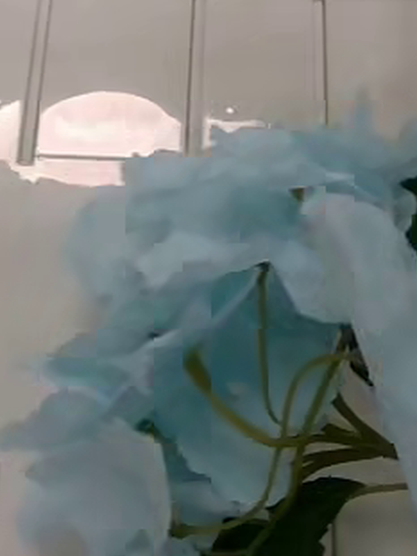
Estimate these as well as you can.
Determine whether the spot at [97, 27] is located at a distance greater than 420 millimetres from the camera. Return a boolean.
false
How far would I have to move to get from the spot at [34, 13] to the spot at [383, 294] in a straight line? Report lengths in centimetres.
19.9 centimetres
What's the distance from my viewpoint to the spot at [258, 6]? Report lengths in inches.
10.7 inches
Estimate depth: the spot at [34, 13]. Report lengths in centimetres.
26.7 centimetres
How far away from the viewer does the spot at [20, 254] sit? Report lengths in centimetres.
24.7 centimetres
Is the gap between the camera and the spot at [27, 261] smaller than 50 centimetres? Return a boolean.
true
